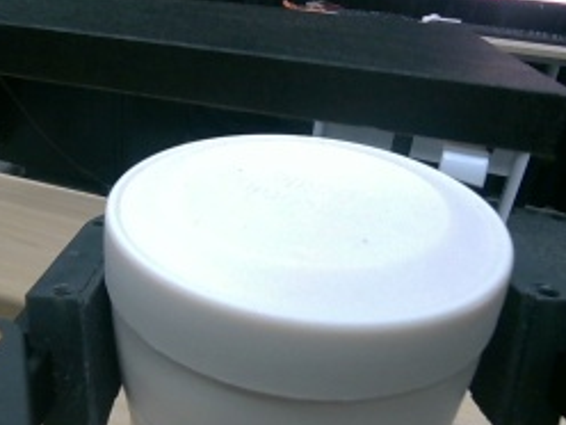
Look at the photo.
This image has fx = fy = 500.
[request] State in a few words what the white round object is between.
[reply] Two dark gripper jaws
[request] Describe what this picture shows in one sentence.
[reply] A white, round container with a flat top is held between two dark gripper jaws, with a black slab-like surface and a light wood-coloured surface behind it.
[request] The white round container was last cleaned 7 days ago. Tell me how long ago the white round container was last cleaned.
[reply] 7 days ago
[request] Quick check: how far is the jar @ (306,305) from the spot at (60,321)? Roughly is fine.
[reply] 4 centimeters
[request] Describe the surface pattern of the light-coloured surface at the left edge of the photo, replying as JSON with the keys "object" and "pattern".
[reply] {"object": "light-coloured surface", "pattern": "wood grain"}
